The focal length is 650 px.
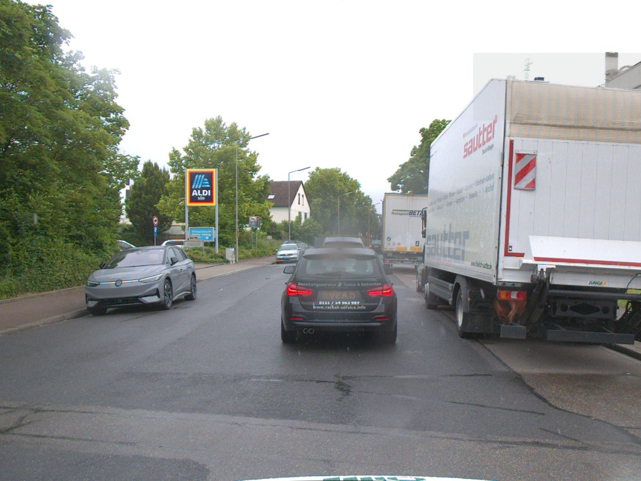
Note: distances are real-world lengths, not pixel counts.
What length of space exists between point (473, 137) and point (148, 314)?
817cm

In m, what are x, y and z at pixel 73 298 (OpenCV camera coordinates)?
(-6.75, 1.53, 17.97)

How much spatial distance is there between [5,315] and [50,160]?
7.36m

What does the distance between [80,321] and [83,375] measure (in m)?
6.14

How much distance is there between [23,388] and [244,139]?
167 ft

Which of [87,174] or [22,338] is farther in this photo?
[87,174]

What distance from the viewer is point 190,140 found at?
55869 millimetres

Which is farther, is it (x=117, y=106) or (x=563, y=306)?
(x=117, y=106)

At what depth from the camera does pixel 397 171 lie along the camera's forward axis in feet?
218

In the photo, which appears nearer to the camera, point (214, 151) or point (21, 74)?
point (21, 74)

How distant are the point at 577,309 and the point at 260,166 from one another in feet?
160

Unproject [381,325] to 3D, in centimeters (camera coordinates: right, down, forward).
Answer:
(85, 113, 901)

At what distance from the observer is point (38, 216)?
18300 mm

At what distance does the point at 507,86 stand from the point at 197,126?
50.1 metres

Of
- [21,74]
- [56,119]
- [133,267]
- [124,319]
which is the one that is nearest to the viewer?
[124,319]

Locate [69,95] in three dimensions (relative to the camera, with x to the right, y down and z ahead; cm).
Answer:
(-845, -466, 2201)

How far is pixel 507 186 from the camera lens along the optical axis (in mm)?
8000

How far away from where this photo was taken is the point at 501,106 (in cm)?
844

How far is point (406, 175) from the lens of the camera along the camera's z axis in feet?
204

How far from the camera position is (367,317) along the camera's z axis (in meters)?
9.01

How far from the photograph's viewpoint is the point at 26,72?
17.6m

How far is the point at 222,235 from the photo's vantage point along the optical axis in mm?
50891

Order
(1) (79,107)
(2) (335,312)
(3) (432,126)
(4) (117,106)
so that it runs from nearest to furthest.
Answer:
1. (2) (335,312)
2. (1) (79,107)
3. (4) (117,106)
4. (3) (432,126)
